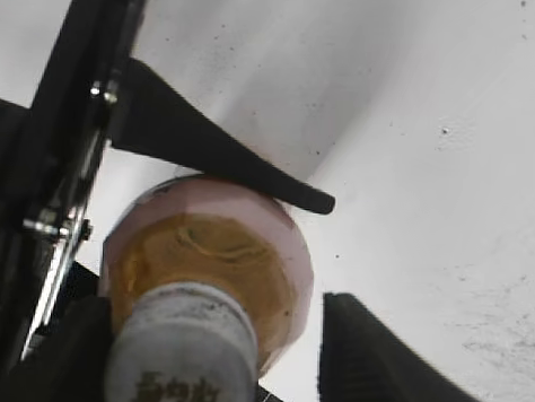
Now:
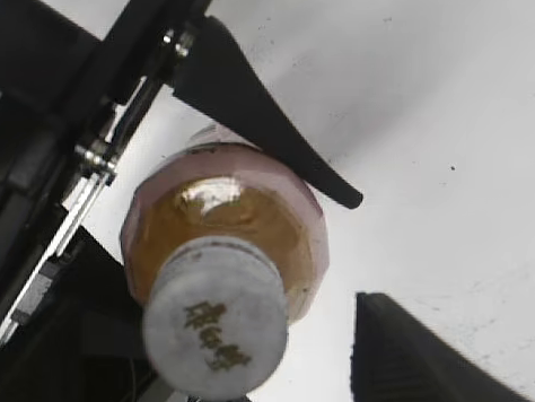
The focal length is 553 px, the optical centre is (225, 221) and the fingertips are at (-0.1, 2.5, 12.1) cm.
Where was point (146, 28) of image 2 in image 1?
[70, 86]
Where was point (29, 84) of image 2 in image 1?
out of view
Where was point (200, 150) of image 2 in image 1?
[158, 190]
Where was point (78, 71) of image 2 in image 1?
[9, 146]
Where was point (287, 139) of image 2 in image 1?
[238, 161]
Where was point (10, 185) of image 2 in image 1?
out of view
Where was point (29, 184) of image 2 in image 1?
out of view
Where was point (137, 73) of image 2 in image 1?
[77, 129]
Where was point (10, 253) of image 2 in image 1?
out of view
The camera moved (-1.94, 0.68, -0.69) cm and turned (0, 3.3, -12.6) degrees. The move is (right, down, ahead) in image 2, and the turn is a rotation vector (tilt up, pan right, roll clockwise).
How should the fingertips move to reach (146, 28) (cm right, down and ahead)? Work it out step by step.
Match in image 1: (70, 86)
Lens distortion: small
Corrected for the turn = (70, 86) rotated by (0, -3.3, 12.6) degrees = (69, 49)
Parallax in x = 69 - 146 = -77 px
Pixels from centre = 69 - 225 = -156 px
Depth = (focal length * move right - pixels from centre * move ahead) / parallax = (553 * (-1.94) - (-156) * (-0.69)) / (-77) = (-1072.82 - 107.64) / (-77) = -1180.46 / (-77) = 15.3 cm
Right of the camera = (x - centre x) * depth / focal length = (146 - 225) * 15.3 / 553 = -2.2 cm
Down from the camera = (y - centre y) * depth / focal length = (28 - 221) * 15.3 / 553 = -5.3 cm
Offset = (right, down, depth) - fingertips = (-2.2, -5.3, 15.3) - (-0.1, 2.5, 12.1) = (-2.1, -7.8, 3.2) cm
Between the fingers? no
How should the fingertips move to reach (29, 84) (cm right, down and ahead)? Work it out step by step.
Match in image 1: out of view, so can't triangulate
Depth ≈ 13.8 cm
Right of the camera = (x - centre x) * depth / focal length = (29 - 225) * 13.8 / 553 = -4.9 cm
Down from the camera = (y - centre y) * depth / focal length = (84 - 221) * 13.8 / 553 = -3.4 cm
Offset = (right, down, depth) - fingertips = (-4.9, -3.4, 13.8) - (-0.1, 2.5, 12.1) = (-4.8, -5.9, 1.7) cm
Between the fingers? no
